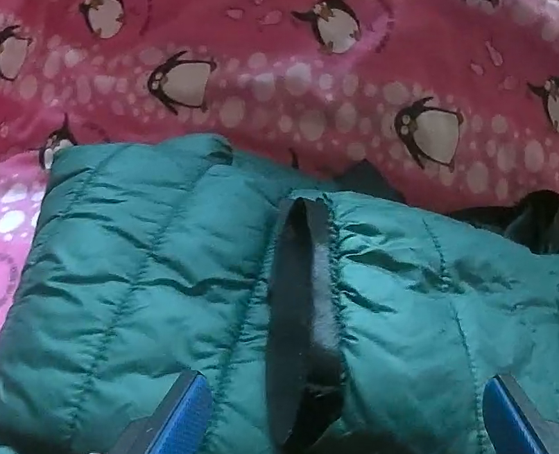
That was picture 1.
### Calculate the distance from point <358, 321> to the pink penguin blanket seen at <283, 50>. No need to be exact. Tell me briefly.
Looks like 235 mm.

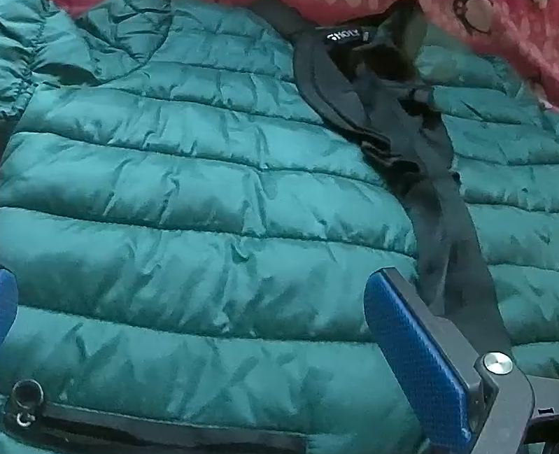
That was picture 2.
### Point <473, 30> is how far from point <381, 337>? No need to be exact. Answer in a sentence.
The distance is about 435 mm.

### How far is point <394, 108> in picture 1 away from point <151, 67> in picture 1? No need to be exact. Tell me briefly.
Just about 189 mm.

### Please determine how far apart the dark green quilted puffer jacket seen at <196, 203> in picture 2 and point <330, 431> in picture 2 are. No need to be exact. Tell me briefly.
Roughly 119 mm.

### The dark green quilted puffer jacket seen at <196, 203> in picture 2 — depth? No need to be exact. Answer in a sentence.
It's 200 mm away.

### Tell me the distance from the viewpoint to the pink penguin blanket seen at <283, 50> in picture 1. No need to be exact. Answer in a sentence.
I'd say 299 mm.

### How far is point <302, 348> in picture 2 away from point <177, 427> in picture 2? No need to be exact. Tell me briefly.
Just about 58 mm.

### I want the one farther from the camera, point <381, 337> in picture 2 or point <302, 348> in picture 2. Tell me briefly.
Probably point <302, 348> in picture 2.

